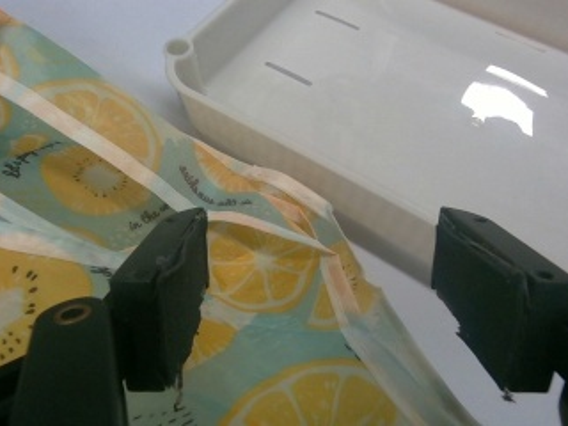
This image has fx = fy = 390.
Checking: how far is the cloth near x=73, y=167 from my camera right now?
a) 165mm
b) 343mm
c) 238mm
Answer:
a
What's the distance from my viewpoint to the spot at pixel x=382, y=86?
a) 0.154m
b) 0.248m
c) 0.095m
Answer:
b
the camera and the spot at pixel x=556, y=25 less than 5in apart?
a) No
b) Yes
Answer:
a
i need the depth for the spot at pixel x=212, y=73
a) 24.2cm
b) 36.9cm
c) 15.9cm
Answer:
a
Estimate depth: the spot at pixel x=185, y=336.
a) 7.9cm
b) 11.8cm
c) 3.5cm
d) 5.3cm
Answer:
a
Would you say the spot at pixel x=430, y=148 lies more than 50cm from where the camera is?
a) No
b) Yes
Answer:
a
